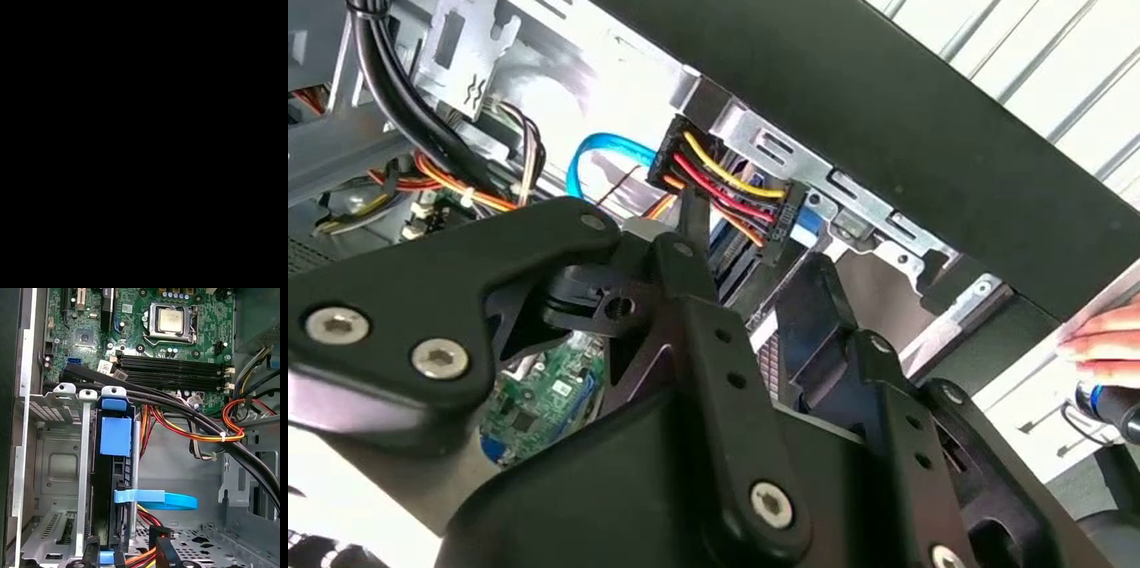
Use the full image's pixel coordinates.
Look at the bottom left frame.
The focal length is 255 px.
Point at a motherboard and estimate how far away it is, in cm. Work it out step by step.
Location: (165, 326)
Endpoints: (44, 344), (231, 351)
Size in the image = √((231 − 44)² + (351 − 344)²) = 187 px
Actual size ≈ 24.3 cm
Depth = focal length × actual size / size in the image = 255 × 24.3 / 187 = 33.1 cm
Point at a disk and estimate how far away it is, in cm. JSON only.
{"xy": [112, 482], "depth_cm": 18.0}
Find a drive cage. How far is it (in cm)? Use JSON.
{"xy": [59, 474], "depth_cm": 32.3}
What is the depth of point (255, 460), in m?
0.23
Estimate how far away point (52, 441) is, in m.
0.32
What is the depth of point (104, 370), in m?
0.25
